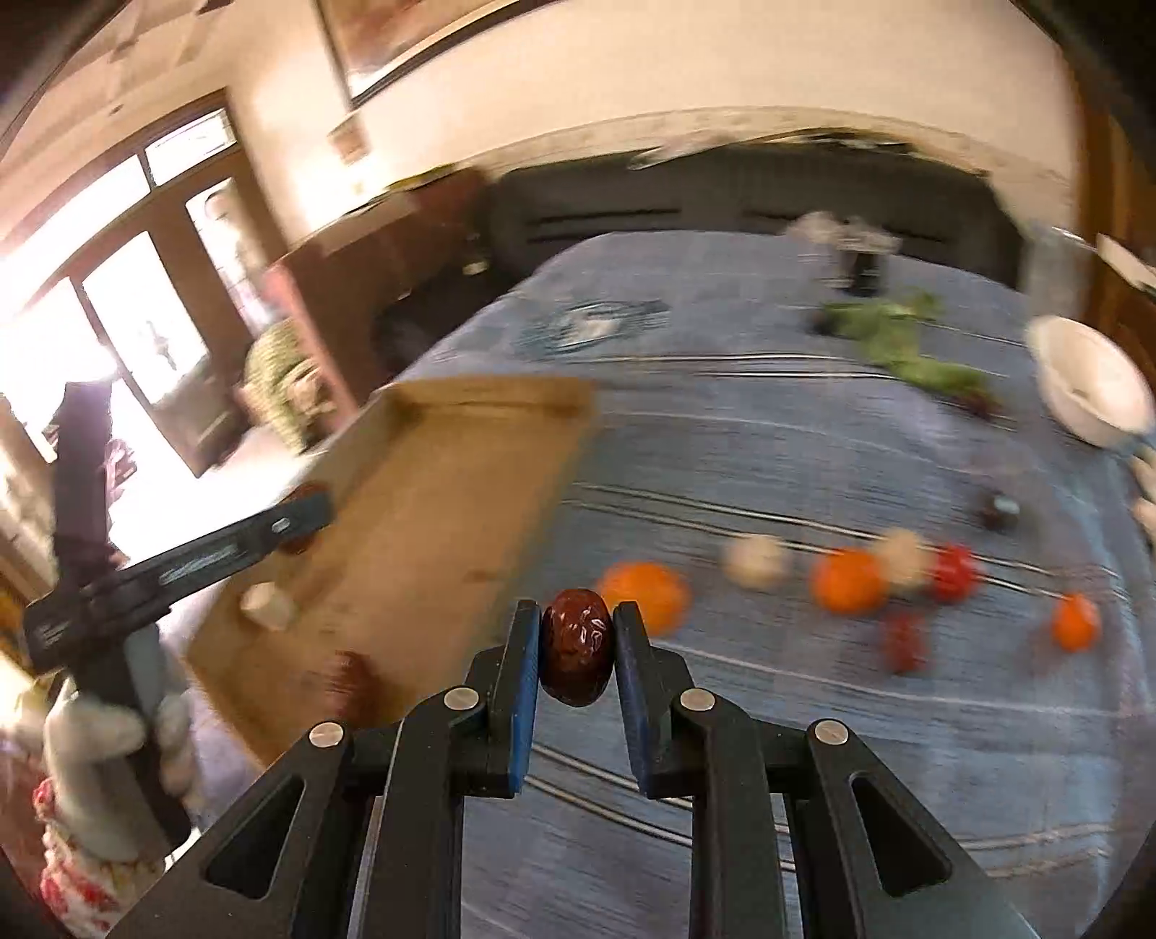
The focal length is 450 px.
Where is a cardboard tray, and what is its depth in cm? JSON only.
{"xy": [447, 477], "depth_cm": 31.3}
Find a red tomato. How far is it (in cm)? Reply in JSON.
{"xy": [945, 581], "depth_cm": 15.6}
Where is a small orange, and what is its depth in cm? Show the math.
Pixel: (660, 594)
Edge pixels: (607, 570), (683, 615)
Apparent size = sqrt((683 - 607)^2 + (615 - 570)^2) = 88 px
Real size: about 4.1 cm
Depth = focal length * real size / apparent size = 450 * 4.1 / 88 = 21.0 cm
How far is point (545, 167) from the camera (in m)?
1.289
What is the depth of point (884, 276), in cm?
38.6
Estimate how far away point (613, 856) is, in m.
0.135
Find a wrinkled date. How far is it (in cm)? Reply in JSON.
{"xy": [576, 643], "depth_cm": 10.5}
